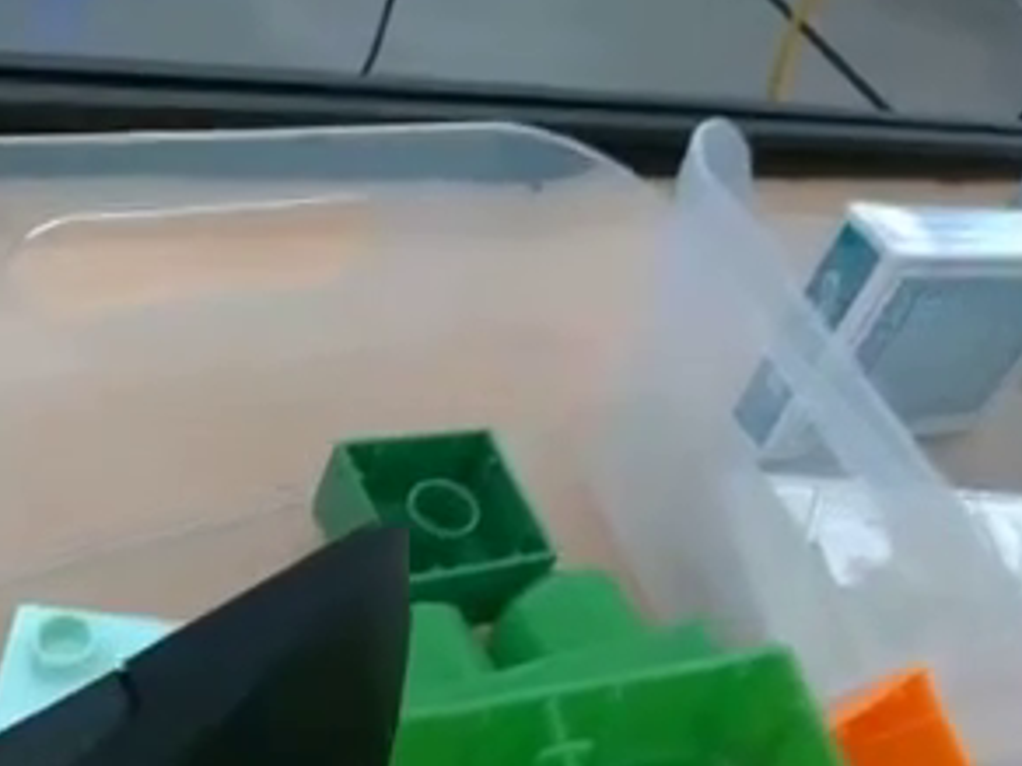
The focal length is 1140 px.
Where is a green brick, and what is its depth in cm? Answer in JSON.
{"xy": [432, 484], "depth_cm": 20.7}
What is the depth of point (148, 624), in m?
0.19
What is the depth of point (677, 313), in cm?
22.2
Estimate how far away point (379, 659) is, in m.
0.10
